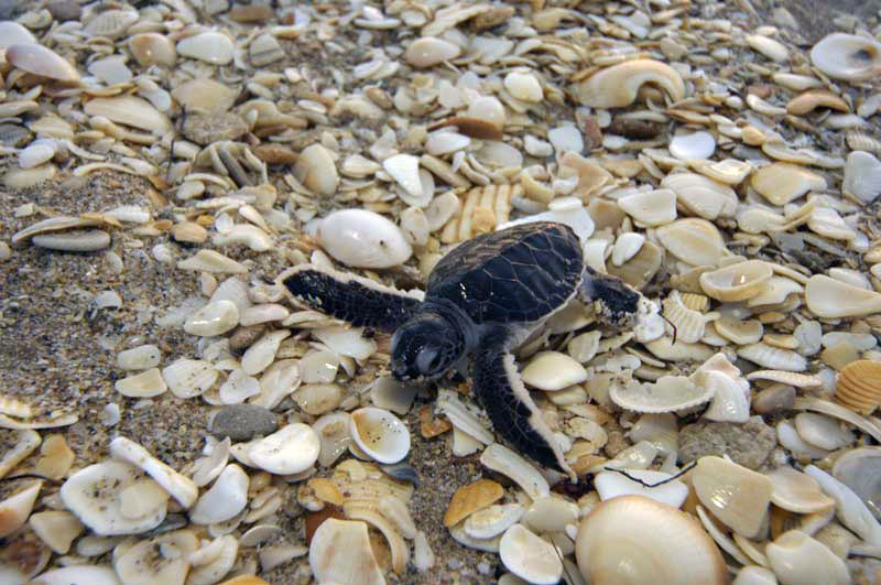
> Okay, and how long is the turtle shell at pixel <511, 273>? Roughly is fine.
5 cm.
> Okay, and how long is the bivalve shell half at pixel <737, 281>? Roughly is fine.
2 cm.
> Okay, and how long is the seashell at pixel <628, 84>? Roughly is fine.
4 cm.
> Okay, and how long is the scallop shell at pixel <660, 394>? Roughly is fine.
3 cm.
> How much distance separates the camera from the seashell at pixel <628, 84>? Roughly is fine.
28 cm.
